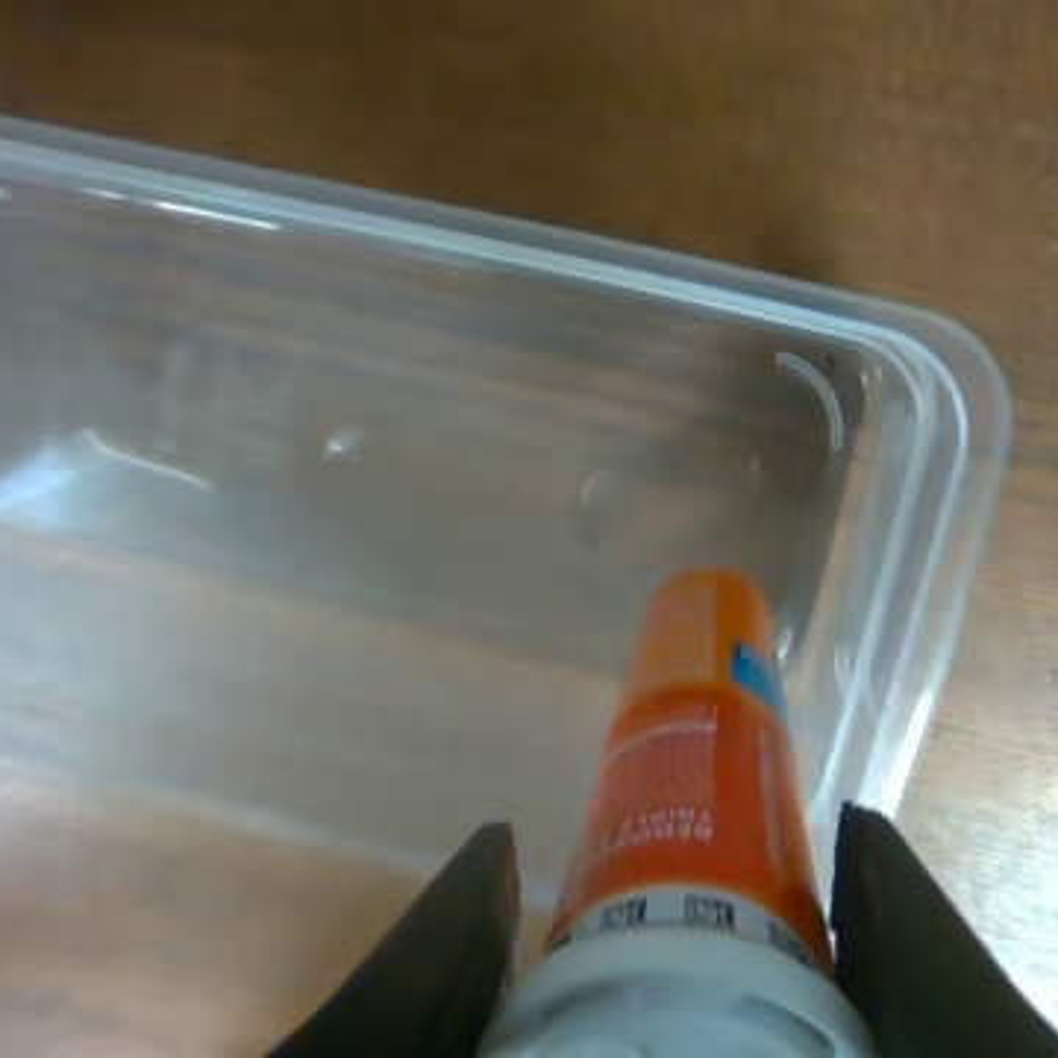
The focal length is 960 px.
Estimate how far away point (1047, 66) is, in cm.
23.9
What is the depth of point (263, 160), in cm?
27.3
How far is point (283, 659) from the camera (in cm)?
30.7
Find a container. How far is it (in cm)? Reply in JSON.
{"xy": [230, 456], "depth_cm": 29.4}
